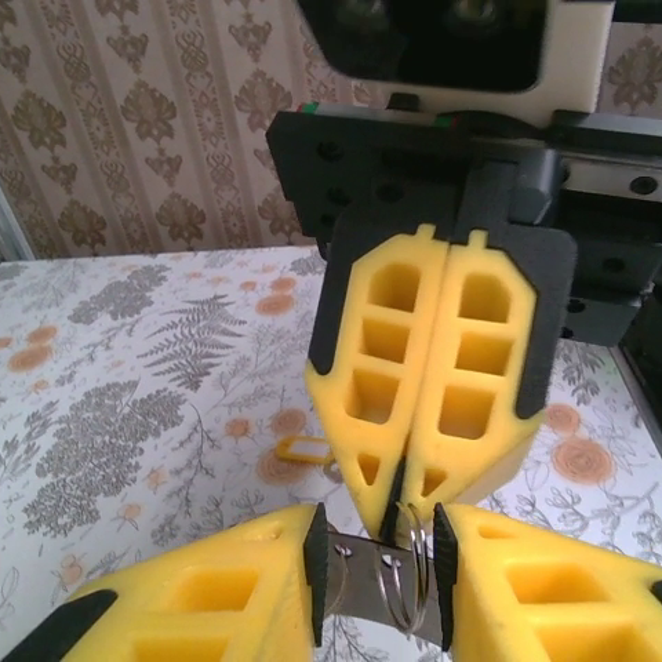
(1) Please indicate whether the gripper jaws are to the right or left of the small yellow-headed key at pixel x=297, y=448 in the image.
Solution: right
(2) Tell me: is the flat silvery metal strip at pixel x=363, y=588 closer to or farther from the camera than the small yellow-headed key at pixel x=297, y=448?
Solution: closer
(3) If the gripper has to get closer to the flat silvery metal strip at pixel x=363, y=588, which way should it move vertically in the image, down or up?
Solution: down
